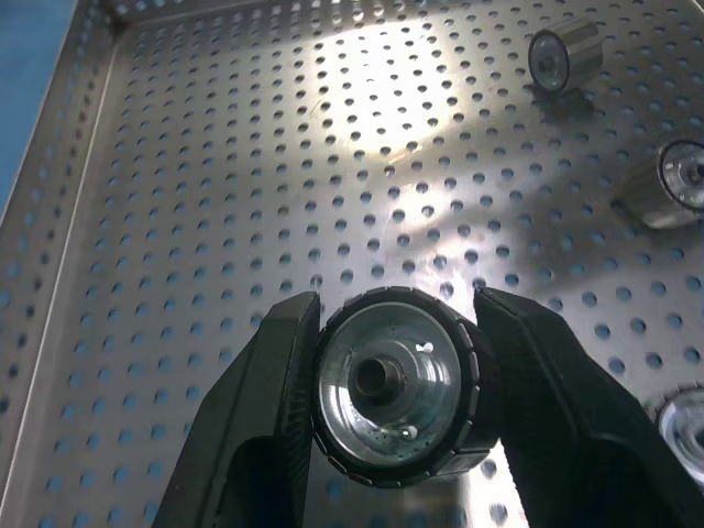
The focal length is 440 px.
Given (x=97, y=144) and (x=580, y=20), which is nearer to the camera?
(x=580, y=20)

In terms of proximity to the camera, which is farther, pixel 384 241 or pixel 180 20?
pixel 180 20

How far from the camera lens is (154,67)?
0.315 m

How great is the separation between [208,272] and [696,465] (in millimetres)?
217

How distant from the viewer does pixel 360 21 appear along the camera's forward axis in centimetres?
29.9

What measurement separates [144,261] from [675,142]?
0.264 meters

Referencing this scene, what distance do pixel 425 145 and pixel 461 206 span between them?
44 mm

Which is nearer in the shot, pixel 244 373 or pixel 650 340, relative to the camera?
pixel 244 373

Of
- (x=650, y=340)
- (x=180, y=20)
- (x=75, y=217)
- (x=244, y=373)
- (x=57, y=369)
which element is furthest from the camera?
(x=180, y=20)

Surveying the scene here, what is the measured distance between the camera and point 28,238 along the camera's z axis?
223 mm

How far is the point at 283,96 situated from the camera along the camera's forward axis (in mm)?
276

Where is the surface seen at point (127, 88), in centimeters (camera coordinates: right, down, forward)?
(-16.1, -12.9, 30.6)

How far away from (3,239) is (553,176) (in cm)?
27.5

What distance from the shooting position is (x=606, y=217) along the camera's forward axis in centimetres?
20.1

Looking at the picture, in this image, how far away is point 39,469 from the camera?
18.9 cm

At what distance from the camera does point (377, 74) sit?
0.894 ft

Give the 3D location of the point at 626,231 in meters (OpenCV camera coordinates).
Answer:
(0.127, -0.017, 0.196)

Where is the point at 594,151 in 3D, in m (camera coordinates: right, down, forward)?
(0.124, -0.060, 0.218)

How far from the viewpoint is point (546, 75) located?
23.7cm

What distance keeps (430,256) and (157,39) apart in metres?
0.282

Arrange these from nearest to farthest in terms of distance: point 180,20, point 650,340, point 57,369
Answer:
point 650,340
point 57,369
point 180,20

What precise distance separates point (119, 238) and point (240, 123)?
0.329ft

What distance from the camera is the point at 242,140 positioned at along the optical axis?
0.264 metres
